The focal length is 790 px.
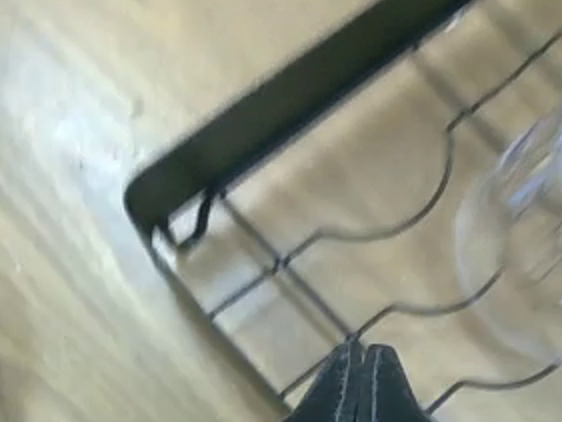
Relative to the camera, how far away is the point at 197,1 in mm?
328

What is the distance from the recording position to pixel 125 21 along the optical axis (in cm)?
32.6

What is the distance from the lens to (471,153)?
30.8 cm

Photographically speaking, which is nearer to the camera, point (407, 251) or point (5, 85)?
point (407, 251)

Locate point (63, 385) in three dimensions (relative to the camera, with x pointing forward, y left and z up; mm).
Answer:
(283, 75, -61)

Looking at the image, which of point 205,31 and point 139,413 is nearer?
point 139,413

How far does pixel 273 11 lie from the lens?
0.327m

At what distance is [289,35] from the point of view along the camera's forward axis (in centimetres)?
32.4

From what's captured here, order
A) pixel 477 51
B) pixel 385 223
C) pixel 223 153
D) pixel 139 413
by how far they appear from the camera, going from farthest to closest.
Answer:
pixel 477 51
pixel 385 223
pixel 139 413
pixel 223 153

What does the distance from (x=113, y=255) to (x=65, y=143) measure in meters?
0.048

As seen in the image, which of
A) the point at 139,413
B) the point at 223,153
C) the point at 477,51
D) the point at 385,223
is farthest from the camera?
the point at 477,51

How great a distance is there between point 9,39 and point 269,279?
13.8 cm

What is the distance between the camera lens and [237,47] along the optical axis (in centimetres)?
32.2

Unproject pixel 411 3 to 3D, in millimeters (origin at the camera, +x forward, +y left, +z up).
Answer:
(261, -43, 69)

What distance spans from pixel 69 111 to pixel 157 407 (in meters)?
0.117

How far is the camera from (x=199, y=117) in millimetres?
313

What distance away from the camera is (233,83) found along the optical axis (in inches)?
12.50

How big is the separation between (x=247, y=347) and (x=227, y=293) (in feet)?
0.070

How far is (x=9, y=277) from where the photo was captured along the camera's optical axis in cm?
29.5

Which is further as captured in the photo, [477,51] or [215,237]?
[477,51]

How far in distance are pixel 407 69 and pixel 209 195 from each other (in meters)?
0.099

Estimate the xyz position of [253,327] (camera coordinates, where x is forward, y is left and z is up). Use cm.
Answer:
(28.8, 1.0, -4.2)

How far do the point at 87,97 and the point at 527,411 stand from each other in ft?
0.670
